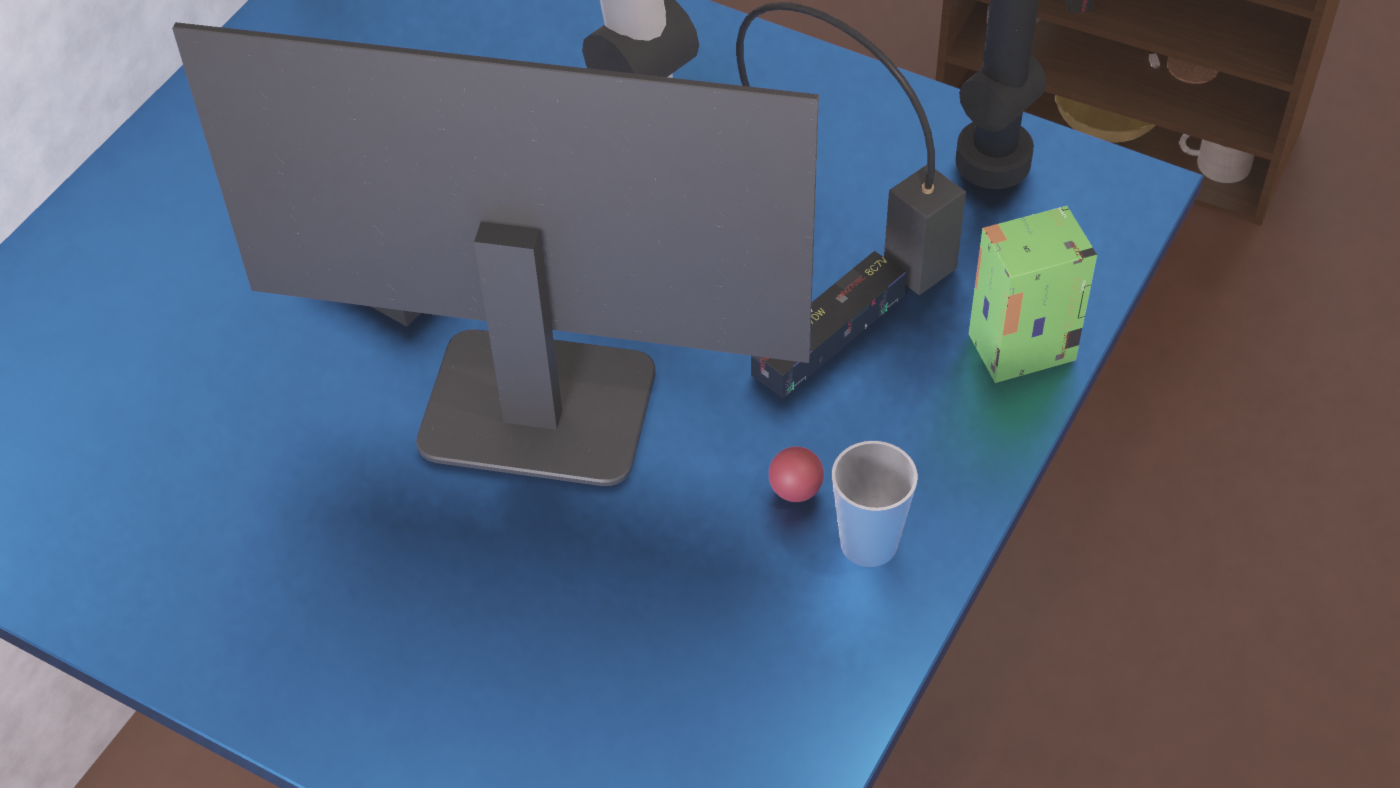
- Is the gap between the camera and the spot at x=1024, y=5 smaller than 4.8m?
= yes
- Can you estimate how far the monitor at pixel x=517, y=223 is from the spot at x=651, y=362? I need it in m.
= 0.30
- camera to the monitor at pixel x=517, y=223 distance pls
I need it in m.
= 1.82
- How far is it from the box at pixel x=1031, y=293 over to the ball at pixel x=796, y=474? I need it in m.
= 0.29
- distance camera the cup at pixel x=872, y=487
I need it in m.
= 1.91
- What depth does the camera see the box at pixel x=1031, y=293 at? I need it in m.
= 1.95
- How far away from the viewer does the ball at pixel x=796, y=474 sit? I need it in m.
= 1.93
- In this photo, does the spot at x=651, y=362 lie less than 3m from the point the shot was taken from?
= yes
